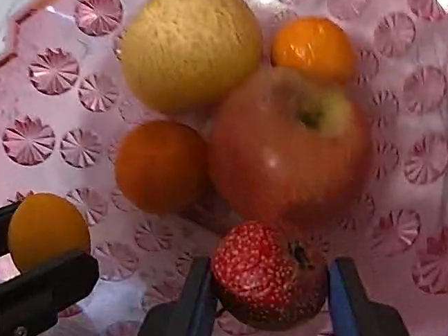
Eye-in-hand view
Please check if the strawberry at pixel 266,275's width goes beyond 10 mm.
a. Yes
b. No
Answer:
a
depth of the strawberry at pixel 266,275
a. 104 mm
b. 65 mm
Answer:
a
